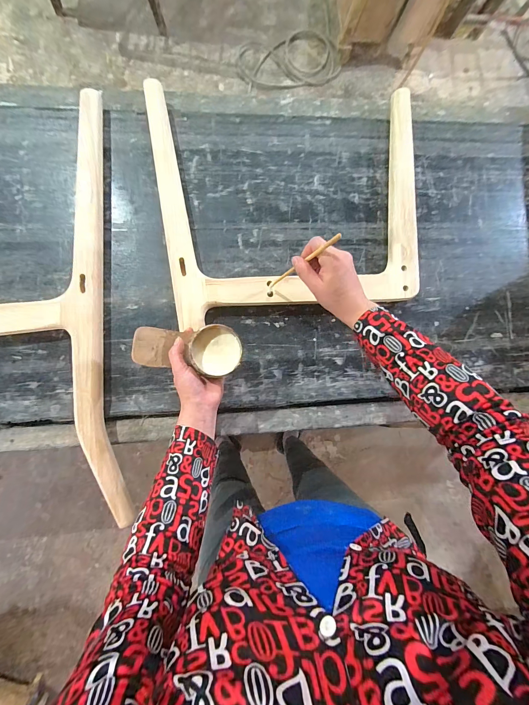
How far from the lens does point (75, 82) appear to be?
121.7 centimetres

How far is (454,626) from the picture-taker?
0.190 m

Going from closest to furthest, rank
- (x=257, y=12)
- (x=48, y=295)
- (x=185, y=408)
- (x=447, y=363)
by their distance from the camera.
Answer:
(x=447, y=363), (x=185, y=408), (x=48, y=295), (x=257, y=12)

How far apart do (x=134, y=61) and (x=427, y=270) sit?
156.9cm

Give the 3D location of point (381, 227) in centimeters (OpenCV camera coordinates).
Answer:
(24.2, -26.0, 59.8)

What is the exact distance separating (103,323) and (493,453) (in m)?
0.595

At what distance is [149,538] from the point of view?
33.1cm

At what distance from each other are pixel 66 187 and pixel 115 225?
11.4cm

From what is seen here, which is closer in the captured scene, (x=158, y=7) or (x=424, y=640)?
(x=424, y=640)

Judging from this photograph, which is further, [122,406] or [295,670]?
[122,406]

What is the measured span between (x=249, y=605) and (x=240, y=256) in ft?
1.704

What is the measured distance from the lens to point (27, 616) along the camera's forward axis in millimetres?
1108

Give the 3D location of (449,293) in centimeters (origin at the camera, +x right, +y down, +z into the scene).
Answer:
(39.2, -12.5, 61.1)

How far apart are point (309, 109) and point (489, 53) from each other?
157.1cm

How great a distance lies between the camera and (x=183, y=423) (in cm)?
41.2

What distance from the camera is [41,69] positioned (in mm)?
1230

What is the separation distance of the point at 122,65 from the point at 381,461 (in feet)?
6.883

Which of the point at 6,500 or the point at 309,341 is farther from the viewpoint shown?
the point at 6,500

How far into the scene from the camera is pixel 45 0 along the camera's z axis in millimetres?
1204

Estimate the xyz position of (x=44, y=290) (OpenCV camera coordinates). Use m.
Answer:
(-0.408, -0.115, 0.535)

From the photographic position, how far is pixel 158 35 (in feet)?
4.132

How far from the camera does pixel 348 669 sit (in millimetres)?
169

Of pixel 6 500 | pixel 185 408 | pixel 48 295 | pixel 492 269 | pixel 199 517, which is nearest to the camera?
pixel 199 517
